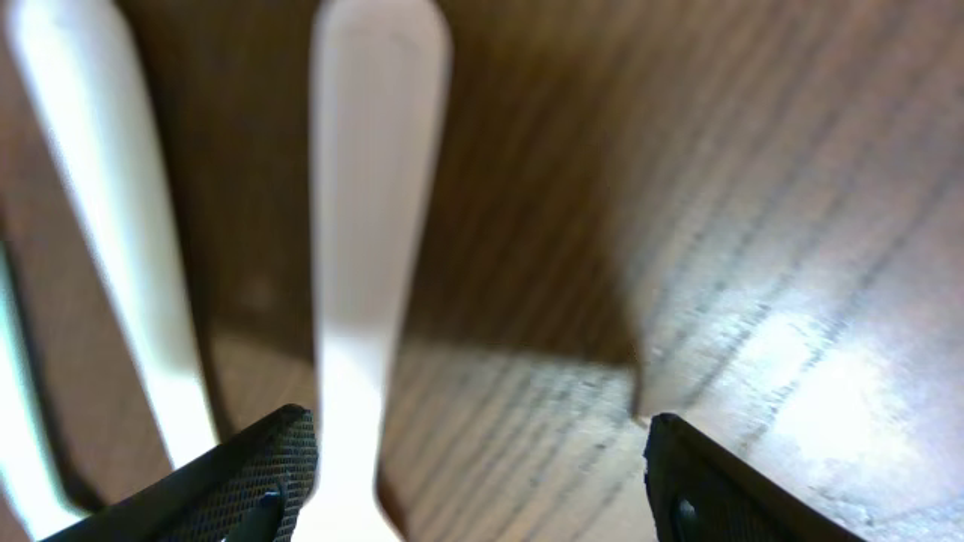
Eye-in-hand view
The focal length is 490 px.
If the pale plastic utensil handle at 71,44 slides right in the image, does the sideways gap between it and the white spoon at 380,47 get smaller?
yes

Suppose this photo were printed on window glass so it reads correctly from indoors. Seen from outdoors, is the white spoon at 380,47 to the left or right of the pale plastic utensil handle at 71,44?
left

